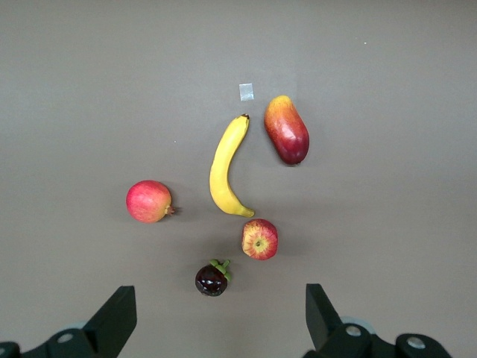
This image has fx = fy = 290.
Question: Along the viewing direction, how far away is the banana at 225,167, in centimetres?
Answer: The camera sees the banana at 225,167 at a depth of 51.5cm.

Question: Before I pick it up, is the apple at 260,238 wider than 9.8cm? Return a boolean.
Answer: false

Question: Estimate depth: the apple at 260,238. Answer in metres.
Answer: In camera coordinates, the apple at 260,238 has a depth of 0.509m.

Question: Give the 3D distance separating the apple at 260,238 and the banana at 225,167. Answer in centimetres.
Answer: The distance separating the apple at 260,238 and the banana at 225,167 is roughly 14.0cm.

